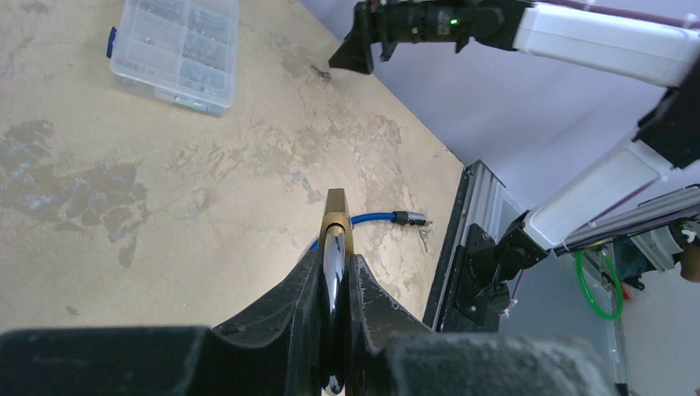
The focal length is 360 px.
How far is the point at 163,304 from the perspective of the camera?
1.162ft

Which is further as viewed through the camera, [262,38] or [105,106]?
[262,38]

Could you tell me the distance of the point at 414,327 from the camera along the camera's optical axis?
0.077m

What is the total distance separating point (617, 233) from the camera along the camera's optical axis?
78.7 centimetres

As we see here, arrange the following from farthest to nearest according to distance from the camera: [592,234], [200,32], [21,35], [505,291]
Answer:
[592,234] → [505,291] → [200,32] → [21,35]

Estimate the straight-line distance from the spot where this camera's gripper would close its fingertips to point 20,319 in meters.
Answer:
0.312

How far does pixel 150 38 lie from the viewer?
16.57 inches

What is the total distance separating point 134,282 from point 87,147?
6.05 inches

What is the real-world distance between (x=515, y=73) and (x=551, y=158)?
214 millimetres

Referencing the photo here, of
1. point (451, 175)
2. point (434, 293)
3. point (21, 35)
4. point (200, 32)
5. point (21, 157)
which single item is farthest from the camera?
point (451, 175)

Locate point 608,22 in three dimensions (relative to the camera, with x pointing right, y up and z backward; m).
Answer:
(0.283, 0.197, -0.392)

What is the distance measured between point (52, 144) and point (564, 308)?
948 mm

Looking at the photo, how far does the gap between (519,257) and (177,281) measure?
0.489m

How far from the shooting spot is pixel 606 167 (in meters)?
0.451

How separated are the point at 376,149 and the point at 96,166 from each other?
1.383 ft

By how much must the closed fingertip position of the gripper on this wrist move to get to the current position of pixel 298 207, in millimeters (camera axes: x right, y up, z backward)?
(-71, 13, -350)

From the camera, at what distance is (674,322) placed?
7.735 ft

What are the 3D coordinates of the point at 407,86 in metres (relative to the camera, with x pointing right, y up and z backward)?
(0.117, 0.252, -0.791)

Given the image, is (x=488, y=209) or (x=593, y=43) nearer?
(x=593, y=43)

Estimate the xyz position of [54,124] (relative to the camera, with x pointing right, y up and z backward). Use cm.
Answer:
(-30.8, 7.8, -36.2)

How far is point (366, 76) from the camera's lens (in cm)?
73.0

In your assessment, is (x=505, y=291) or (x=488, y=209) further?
(x=488, y=209)

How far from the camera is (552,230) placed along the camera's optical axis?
52.6cm

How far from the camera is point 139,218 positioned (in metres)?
0.373

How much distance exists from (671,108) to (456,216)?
386 millimetres

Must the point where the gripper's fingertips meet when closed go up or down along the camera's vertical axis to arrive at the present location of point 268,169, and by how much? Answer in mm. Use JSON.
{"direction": "up", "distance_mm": 66}

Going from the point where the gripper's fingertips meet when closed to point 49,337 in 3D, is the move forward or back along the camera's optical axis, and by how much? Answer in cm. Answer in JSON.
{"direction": "back", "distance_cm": 11.5}
